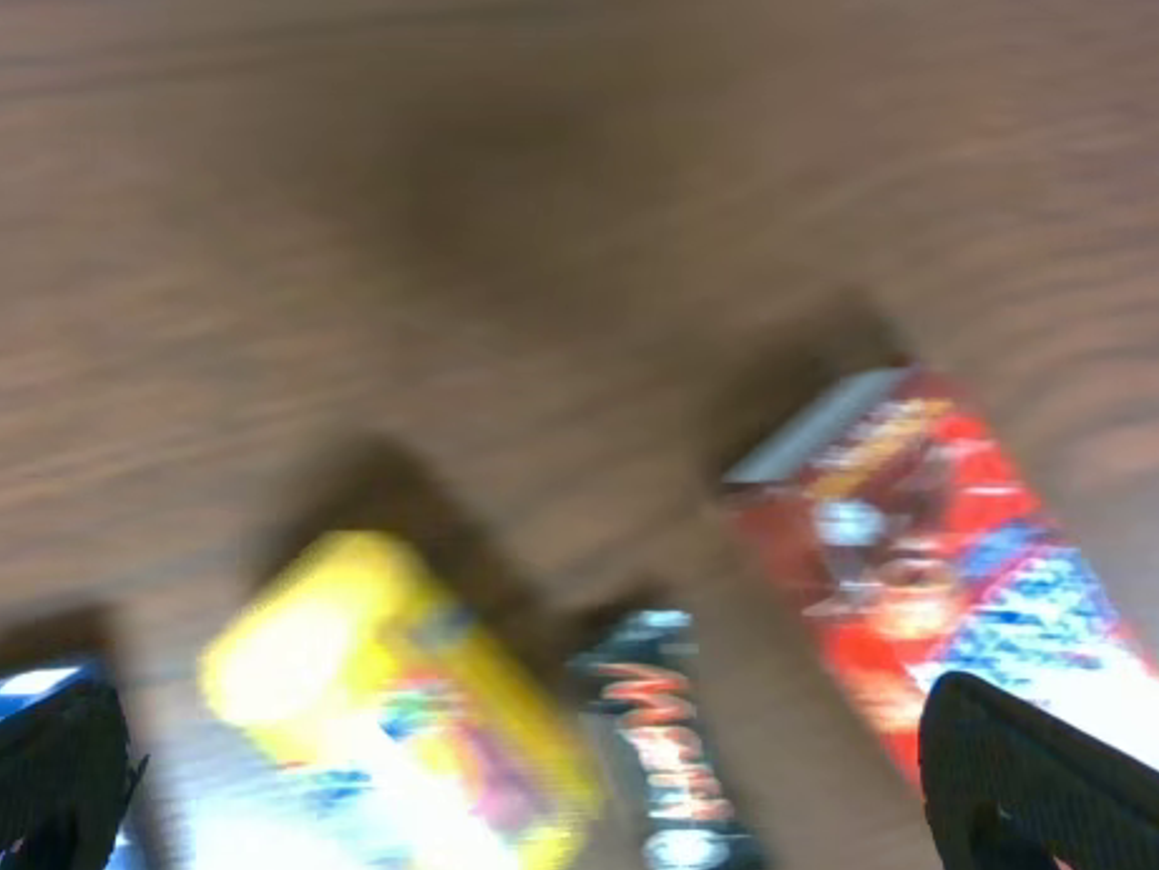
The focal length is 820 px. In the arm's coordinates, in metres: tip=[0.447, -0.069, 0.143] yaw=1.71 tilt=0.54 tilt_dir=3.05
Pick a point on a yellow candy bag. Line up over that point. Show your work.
Yellow candy bag: at (358, 672)
Where the gripper would land: (452, 624)
Error right in the picture ≈ -0.023 m
Error up in the picture ≈ -0.010 m
Picture right, in the arm's axes = (cos(yaw), sin(yaw)) = (cos(1.71), sin(1.71)) = (-0.139, 0.990)
Picture up, in the arm's axes = (-sin(yaw), cos(yaw)) = (-0.990, -0.139)
Move = error right × picture right + error up × picture up = -0.023 × (-0.139, 0.990) + (-0.010) × (-0.990, -0.139) = (0.013, -0.021) m
New position = tip + move = (0.447, -0.069) + (0.013, -0.021) = (0.460, -0.090) m
Distance to move = √(0.013² + (-0.021)²) = 0.025 m
Lined up to begin with (within 0.02 m)? 0.025 ≥ 0.02, so no
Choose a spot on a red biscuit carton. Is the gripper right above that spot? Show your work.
Red biscuit carton: at (933, 577)
Where the gripper would land: (452, 624)
Error right in the picture ≈ 0.130 m
Error up in the picture ≈ 0.011 m
Picture right, in the arm's axes = (cos(yaw), sin(yaw)) = (cos(1.71), sin(1.71)) = (-0.139, 0.990)
Picture up, in the arm's axes = (-sin(yaw), cos(yaw)) = (-0.990, -0.139)
Move = error right × picture right + error up × picture up = 0.130 × (-0.139, 0.990) + 0.011 × (-0.990, -0.139) = (-0.029, 0.127) m
New position = tip + move = (0.447, -0.069) + (-0.029, 0.127) = (0.418, 0.058) m
Distance to move = √((-0.029)² + 0.127²) = 0.130 m
Lined up (within 0.02 m)? 0.130 ≥ 0.02, so no
